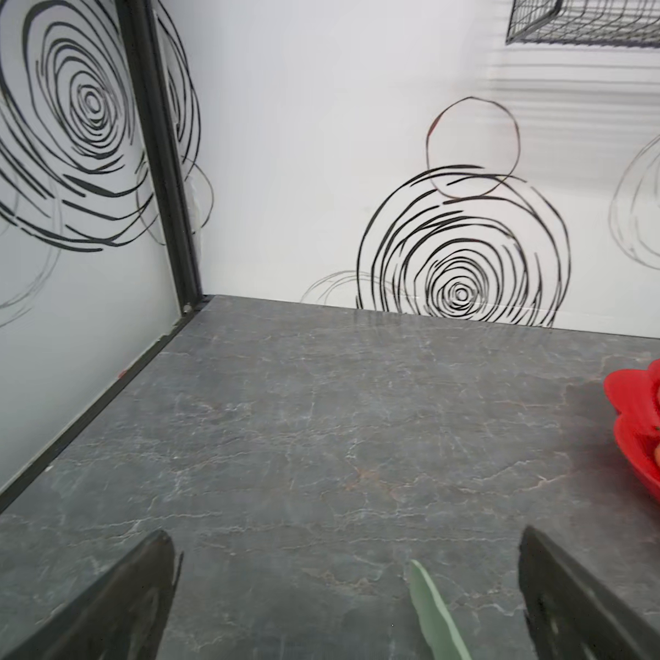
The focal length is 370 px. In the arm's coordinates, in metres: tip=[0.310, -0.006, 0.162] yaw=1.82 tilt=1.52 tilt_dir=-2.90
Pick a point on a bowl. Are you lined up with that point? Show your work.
Bowl: at (635, 395)
Going straight down, the gripper lands: below the picture
Gap right in the picture ≈ 0.282 m
Gap up in the picture ≈ 0.219 m
Picture right, in the arm's axes = (cos(yaw), sin(yaw)) = (cos(1.82), sin(1.82)) = (-0.247, 0.969)
Picture up, in the arm's axes = (-sin(yaw), cos(yaw)) = (-0.969, -0.247)
Move = gap right × picture right + gap up × picture up = 0.282 × (-0.247, 0.969) + 0.219 × (-0.969, -0.247) = (-0.282, 0.219) m
Goal = tip + move = (0.310, -0.006) + (-0.282, 0.219) = (0.028, 0.213) m
Distance to move = √((-0.282)² + 0.219²) = 0.357 m
Lined up (within 0.02 m)? 0.357 ≥ 0.02, so no
